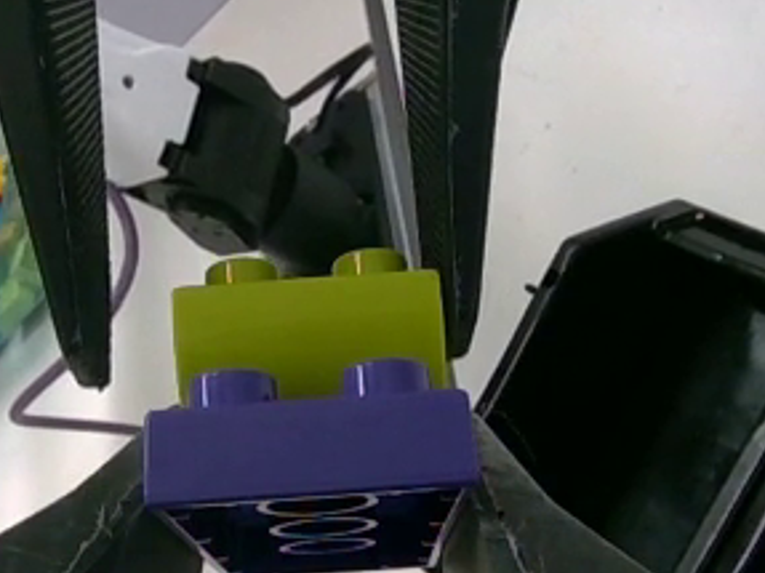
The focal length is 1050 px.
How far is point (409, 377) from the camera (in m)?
0.107
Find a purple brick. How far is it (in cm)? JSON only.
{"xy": [310, 465], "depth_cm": 10.0}
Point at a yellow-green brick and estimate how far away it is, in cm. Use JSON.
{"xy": [310, 318], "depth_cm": 12.1}
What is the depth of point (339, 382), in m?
0.119
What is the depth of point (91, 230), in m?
0.138
